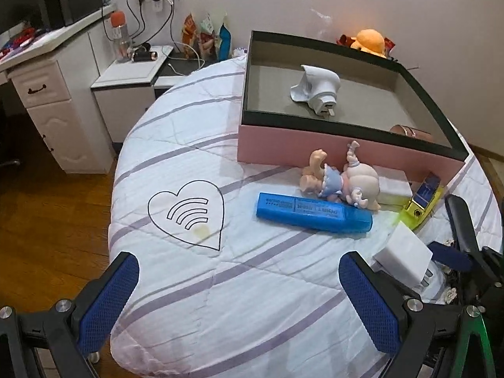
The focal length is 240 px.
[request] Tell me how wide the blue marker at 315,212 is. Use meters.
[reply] 0.026
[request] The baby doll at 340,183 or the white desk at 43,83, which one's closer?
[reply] baby doll
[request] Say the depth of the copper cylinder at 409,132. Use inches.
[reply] 8.4
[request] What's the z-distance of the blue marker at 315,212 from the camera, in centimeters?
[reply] 19.0
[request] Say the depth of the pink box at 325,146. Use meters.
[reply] 0.211
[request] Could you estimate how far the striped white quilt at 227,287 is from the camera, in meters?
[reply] 0.162
